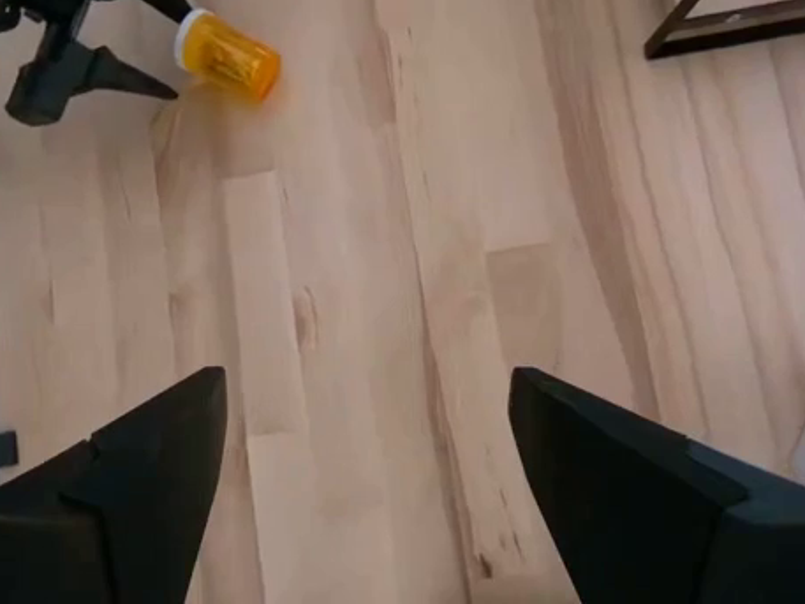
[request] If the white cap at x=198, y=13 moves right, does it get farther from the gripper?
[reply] No.
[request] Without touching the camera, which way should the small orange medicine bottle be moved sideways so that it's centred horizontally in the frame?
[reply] right
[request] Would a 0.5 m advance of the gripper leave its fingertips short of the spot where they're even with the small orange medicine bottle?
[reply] No.
